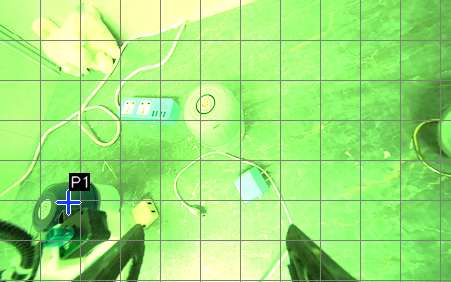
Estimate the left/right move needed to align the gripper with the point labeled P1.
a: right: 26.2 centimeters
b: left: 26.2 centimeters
b

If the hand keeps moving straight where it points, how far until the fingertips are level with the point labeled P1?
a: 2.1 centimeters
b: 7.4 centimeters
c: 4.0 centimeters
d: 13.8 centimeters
d

